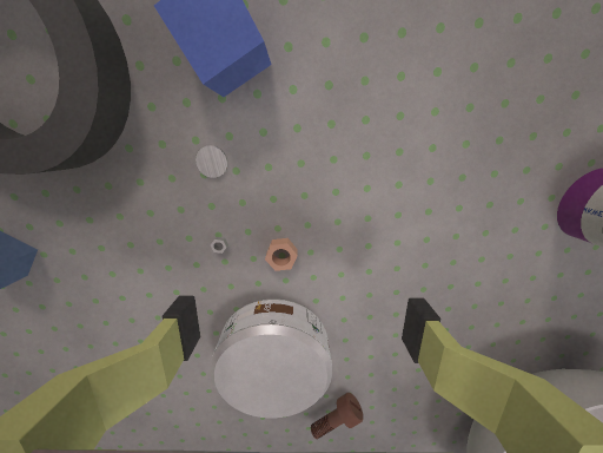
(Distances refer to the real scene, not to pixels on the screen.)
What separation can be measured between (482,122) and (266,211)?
0.473 ft

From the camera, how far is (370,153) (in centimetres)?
15.1

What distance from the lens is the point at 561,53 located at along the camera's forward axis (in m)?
0.135

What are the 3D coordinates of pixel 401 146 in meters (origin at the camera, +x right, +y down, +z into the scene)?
(0.062, -0.049, 0.150)

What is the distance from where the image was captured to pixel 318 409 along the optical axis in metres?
0.225

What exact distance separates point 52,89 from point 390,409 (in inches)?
13.72

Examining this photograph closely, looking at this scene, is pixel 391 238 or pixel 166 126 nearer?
pixel 166 126

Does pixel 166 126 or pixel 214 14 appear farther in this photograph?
pixel 166 126

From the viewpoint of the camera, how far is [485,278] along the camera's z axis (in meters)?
0.182

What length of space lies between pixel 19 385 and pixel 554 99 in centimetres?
45.2

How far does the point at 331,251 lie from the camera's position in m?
0.172

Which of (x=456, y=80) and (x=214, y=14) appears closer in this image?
(x=214, y=14)

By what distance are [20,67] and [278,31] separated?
143 millimetres

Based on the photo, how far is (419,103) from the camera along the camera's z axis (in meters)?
0.142

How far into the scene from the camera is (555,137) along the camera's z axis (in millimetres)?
150

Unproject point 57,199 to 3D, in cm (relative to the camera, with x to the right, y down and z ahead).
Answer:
(-15.9, -1.7, 15.6)

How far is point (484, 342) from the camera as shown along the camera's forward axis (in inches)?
7.97
